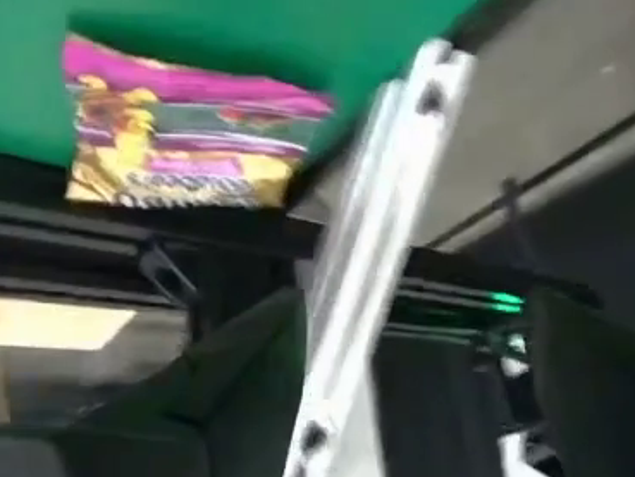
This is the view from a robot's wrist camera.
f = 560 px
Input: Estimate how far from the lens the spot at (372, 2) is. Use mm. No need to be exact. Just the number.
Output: 167
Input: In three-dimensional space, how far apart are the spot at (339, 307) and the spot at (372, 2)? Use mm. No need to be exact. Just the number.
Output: 101
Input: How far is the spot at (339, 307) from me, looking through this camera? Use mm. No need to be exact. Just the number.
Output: 197
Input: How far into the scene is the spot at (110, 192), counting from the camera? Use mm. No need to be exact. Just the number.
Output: 224
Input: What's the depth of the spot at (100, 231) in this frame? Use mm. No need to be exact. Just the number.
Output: 235
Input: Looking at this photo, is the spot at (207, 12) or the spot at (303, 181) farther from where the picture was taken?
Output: spot at (303, 181)
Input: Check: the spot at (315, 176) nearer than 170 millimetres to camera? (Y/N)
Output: N
